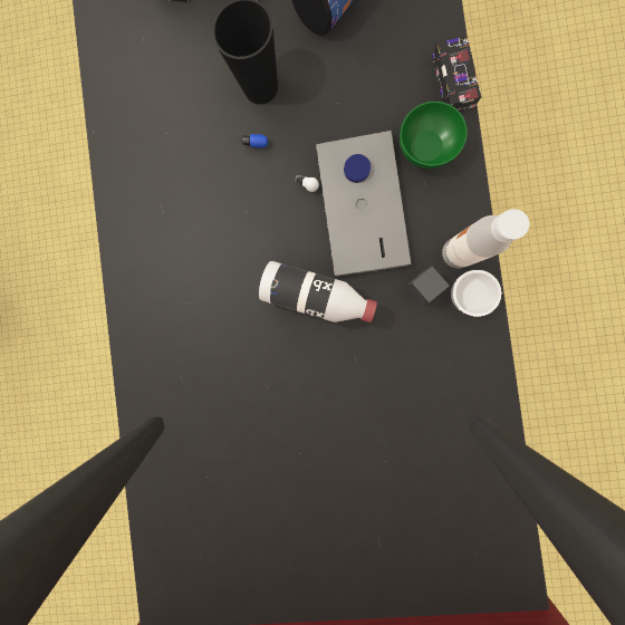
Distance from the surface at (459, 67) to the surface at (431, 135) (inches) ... 3.5
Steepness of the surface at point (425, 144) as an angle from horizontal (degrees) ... 0
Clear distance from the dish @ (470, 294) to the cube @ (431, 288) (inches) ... 0.4
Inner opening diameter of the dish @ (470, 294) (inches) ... 2.2
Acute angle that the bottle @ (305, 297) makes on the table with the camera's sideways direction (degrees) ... 17
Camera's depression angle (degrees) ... 86
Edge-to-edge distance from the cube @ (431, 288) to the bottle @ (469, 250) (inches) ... 1.2
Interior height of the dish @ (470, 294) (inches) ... 0.7
